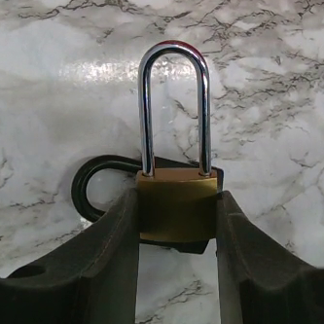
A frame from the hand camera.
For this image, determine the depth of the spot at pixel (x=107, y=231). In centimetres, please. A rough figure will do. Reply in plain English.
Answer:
Maybe 10 centimeters.
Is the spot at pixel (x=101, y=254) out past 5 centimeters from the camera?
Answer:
yep
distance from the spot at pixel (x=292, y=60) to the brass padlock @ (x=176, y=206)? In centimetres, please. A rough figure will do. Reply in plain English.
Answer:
roughly 21 centimeters
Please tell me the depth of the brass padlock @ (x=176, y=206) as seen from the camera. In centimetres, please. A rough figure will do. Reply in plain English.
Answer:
Depth: 12 centimeters.
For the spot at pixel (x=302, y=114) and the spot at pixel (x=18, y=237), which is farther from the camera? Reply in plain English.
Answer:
The spot at pixel (x=302, y=114), I'd say.
